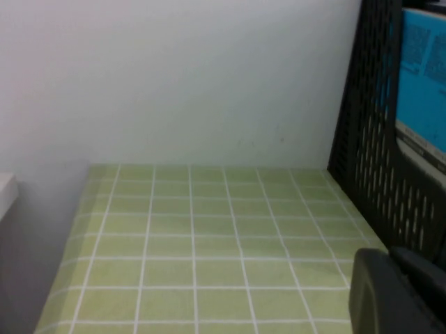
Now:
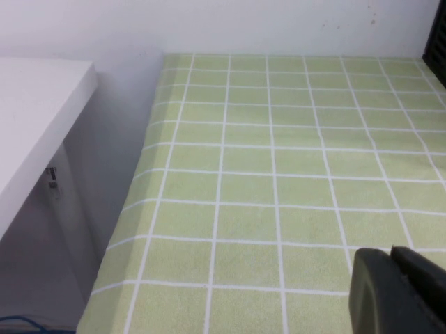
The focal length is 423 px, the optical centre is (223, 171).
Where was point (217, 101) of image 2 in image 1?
[141, 212]
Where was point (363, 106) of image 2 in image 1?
[277, 215]
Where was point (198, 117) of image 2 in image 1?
[121, 229]
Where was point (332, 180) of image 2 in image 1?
[250, 291]
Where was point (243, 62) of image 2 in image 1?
[167, 173]
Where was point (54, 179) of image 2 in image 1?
out of view
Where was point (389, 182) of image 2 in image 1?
[302, 291]
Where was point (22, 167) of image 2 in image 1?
out of view
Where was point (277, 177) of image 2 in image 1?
[198, 290]
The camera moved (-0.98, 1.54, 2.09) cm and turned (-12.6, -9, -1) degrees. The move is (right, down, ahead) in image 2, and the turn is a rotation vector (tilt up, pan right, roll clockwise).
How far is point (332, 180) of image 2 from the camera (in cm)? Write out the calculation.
In image 1: (250, 291)
Lens distortion: small
Without the rotation = (250, 291) rotated by (12.6, 9, 1) degrees = (315, 197)
Disparity in x = 315 - 332 = -17 px
Pixels from centre = 315 - 223 = 92 px
Depth = (focal length × move right - pixels from centre × move ahead) / disparity = (423 × (-0.98) - 92 × 2.09) / (-17) = (-414.54 - 192.28) / (-17) = -606.82 / (-17) = 35.7 cm
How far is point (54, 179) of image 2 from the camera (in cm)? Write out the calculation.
In image 1: out of view, so can't triangulate
Estimated depth ≈ 62.2 cm
